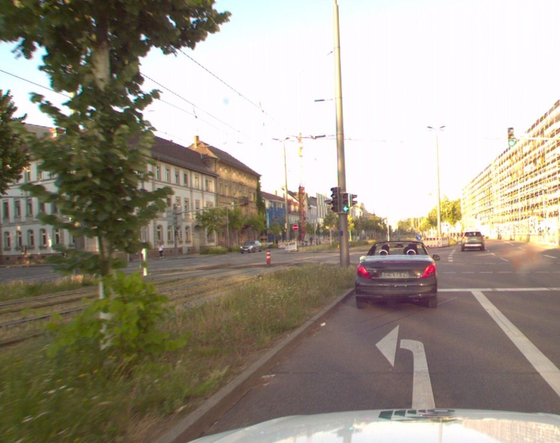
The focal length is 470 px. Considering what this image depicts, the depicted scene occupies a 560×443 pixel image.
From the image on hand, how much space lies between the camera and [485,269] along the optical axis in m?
17.0

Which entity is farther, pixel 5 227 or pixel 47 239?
pixel 5 227

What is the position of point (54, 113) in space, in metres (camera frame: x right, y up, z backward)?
(-1.99, 0.99, -5.16)

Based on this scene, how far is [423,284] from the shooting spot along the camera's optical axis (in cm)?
869

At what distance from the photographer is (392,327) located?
281 inches

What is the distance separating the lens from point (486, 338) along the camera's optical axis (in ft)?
19.7

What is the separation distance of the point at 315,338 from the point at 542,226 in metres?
43.1

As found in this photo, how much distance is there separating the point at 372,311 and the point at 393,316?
59cm

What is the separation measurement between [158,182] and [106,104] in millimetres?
865

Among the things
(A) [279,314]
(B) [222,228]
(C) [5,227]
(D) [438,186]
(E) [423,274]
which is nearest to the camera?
(A) [279,314]

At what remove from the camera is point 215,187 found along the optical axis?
80054mm

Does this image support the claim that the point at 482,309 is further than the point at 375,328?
Yes

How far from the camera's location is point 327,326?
7.72m

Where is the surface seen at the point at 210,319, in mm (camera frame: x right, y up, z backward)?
(-1024, -1593, -8198)

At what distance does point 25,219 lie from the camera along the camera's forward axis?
64659 millimetres

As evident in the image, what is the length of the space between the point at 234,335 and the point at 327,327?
1430 mm

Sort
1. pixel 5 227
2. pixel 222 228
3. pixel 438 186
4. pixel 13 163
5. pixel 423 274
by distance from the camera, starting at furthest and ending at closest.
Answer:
pixel 222 228 → pixel 5 227 → pixel 438 186 → pixel 13 163 → pixel 423 274

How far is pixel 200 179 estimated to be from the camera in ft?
247

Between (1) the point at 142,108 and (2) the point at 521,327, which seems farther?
(2) the point at 521,327

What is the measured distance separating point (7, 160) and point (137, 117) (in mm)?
14061

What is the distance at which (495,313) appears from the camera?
7.82m

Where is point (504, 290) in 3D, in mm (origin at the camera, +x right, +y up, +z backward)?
(5688, -1752, -10844)

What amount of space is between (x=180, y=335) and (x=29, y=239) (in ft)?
213
